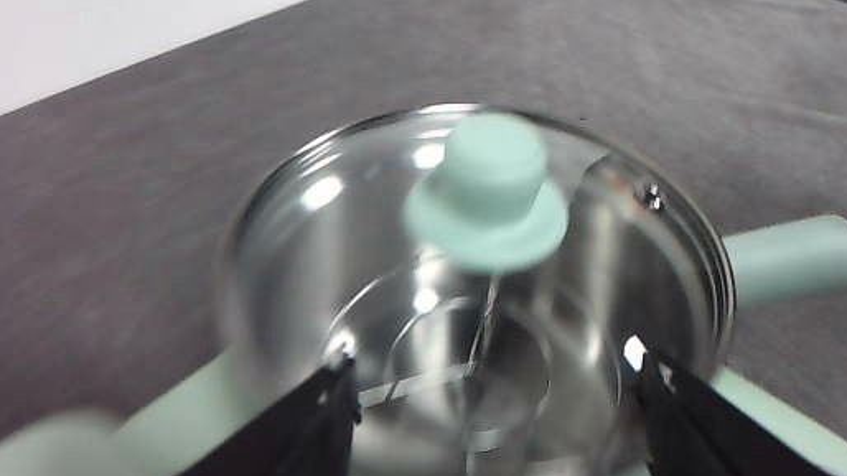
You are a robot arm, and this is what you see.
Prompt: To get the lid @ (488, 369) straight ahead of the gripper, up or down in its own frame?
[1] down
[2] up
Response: [1]

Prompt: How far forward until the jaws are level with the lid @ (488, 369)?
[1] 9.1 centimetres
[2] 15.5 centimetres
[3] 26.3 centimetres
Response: [1]

